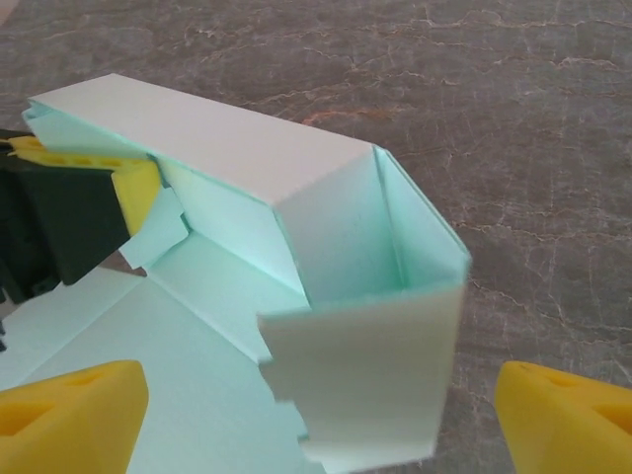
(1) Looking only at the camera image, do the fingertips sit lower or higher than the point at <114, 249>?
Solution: lower
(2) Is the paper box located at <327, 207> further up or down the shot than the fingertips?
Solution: up
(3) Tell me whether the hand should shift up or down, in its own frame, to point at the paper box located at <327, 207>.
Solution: up
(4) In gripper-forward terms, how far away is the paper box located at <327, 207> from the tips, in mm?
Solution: 16
